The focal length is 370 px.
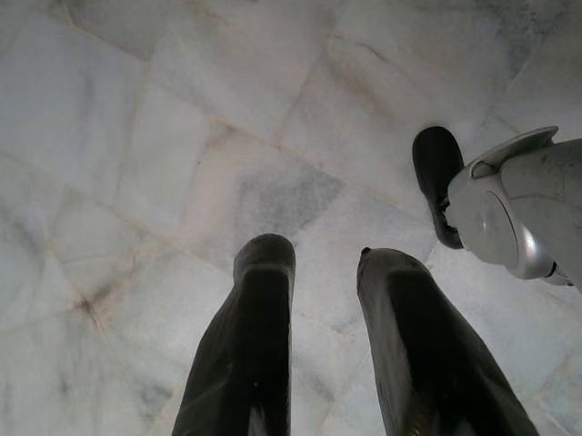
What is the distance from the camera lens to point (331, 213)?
63.6cm

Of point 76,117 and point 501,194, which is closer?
point 501,194

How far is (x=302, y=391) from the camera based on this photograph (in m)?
0.69

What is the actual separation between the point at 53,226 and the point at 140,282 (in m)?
0.22

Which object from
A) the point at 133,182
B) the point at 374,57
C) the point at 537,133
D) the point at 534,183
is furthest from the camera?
the point at 133,182

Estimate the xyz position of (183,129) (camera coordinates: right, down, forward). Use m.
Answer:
(-0.201, -0.158, 0.662)

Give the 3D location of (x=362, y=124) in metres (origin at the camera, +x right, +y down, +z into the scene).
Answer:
(0.109, -0.151, 0.606)

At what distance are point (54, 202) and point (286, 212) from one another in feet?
1.58

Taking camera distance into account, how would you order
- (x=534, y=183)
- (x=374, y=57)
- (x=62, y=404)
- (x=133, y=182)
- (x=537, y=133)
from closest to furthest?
(x=534, y=183) → (x=537, y=133) → (x=374, y=57) → (x=133, y=182) → (x=62, y=404)

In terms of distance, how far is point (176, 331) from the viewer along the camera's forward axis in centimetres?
72.7

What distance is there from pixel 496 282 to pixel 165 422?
0.70 metres

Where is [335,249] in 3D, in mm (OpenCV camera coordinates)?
(69, 56, 644)

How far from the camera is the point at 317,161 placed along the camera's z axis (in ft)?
2.06

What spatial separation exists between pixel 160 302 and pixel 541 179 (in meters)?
0.68

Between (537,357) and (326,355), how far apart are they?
1.163ft

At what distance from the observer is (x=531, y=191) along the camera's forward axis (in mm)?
223

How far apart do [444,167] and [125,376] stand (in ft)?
2.44

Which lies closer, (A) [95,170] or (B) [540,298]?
(B) [540,298]

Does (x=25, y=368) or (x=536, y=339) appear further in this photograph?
(x=25, y=368)

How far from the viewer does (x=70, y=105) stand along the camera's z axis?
70.3 centimetres

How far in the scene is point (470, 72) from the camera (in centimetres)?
56.9

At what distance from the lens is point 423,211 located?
2.001 feet

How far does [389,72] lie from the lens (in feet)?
1.93
